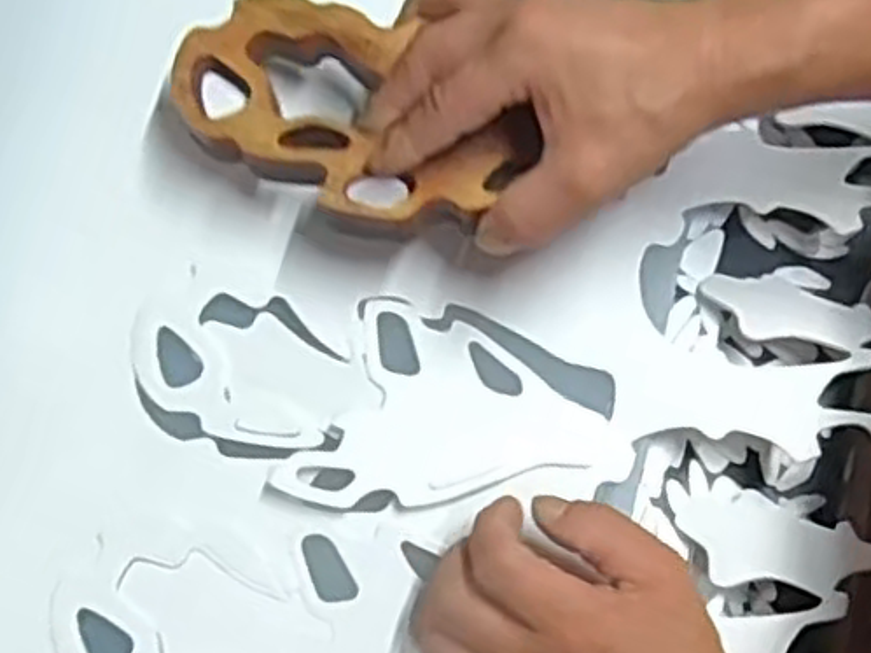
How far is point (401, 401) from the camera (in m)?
0.50
